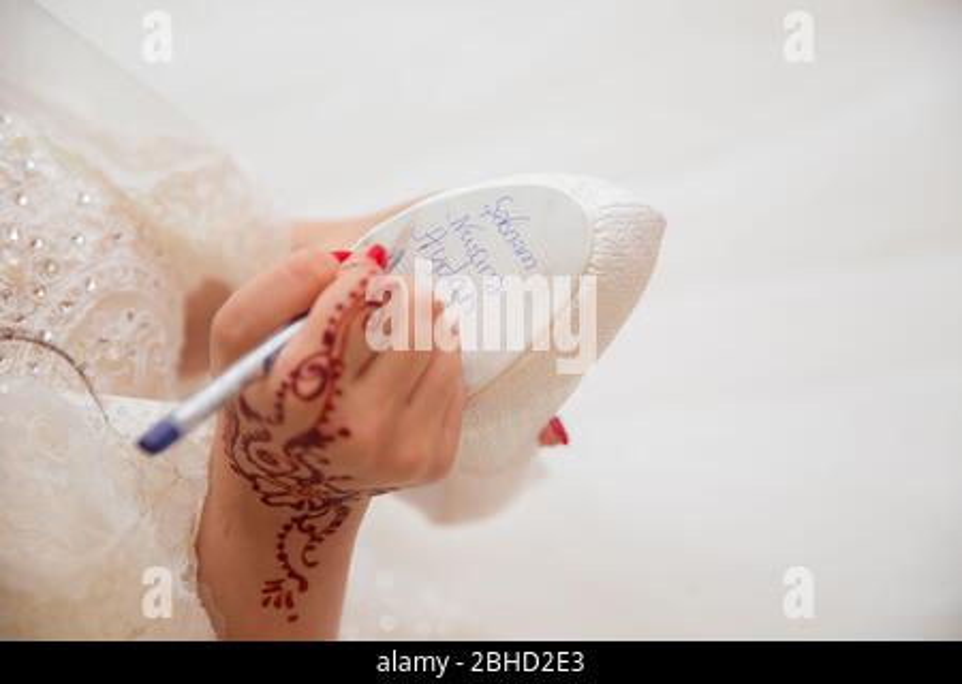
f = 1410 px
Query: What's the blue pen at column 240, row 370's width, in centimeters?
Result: The blue pen at column 240, row 370 measures 0.8 cm across.
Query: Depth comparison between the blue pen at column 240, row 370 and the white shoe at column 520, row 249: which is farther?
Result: Comparing the white shoe at column 520, row 249 and the blue pen at column 240, row 370, the more distant object is the white shoe.
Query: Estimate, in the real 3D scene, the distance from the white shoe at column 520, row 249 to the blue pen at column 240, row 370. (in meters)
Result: Between the white shoe at column 520, row 249 and the blue pen at column 240, row 370, the distance is 0.147 m.
